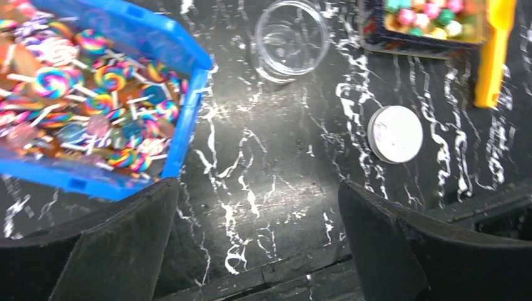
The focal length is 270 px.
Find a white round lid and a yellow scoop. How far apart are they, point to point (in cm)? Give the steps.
White round lid: at (398, 131), depth ≈ 38.9 cm
Yellow scoop: at (488, 78), depth ≈ 41.1 cm
Offset across the image ≈ 17.3 cm
Depth offset = 41.1 - 38.9 = 2.2 cm
Distance = sqrt(offset across the image^2 + depth offset^2) = sqrt(17.3^2 + 2.2^2) = 17.4 cm
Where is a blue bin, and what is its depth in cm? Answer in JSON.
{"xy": [147, 34], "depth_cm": 23.2}
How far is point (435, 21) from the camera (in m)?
0.413
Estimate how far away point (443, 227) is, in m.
0.082
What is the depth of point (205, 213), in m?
0.333
